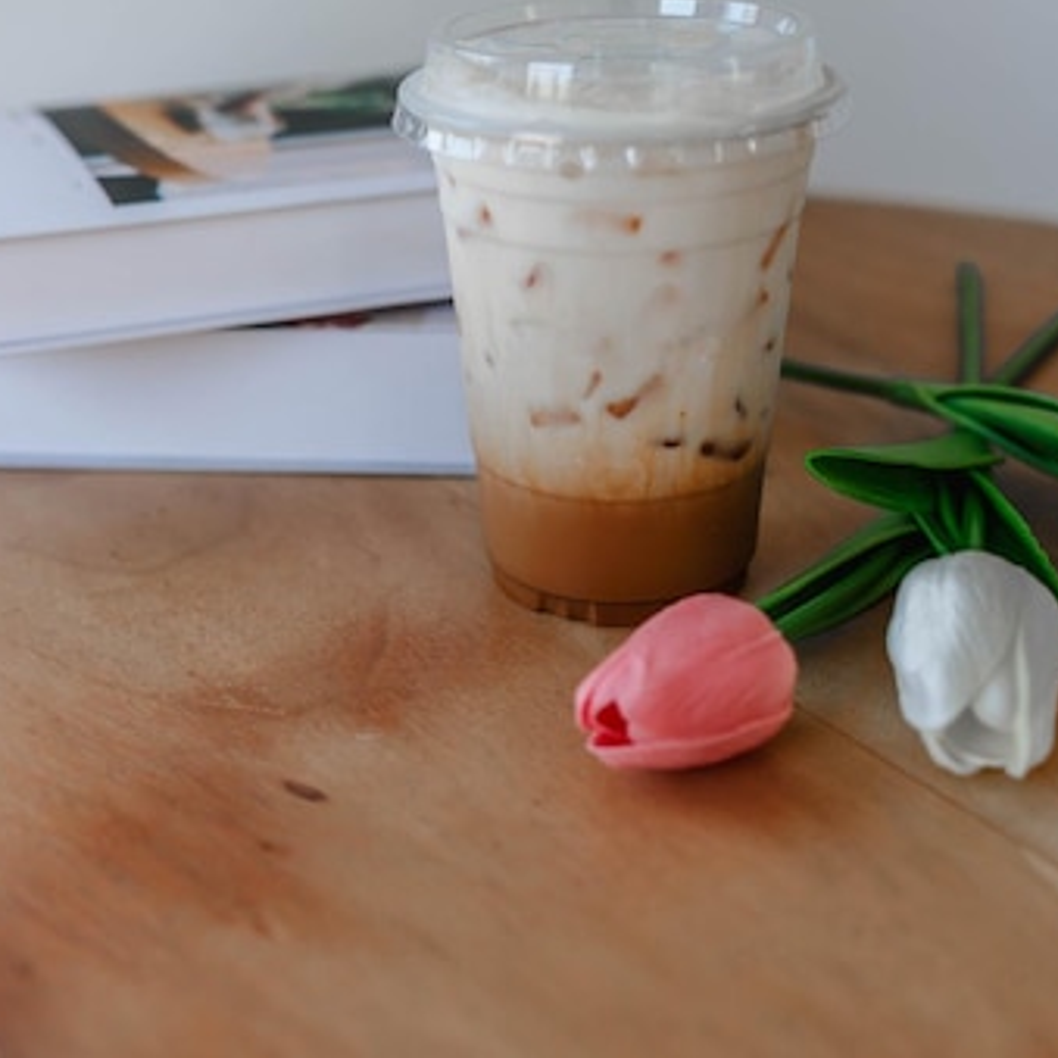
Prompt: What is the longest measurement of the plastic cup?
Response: 0.136 meters.

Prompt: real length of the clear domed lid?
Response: 0.093 meters.

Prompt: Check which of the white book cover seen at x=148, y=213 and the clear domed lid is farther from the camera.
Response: The white book cover.

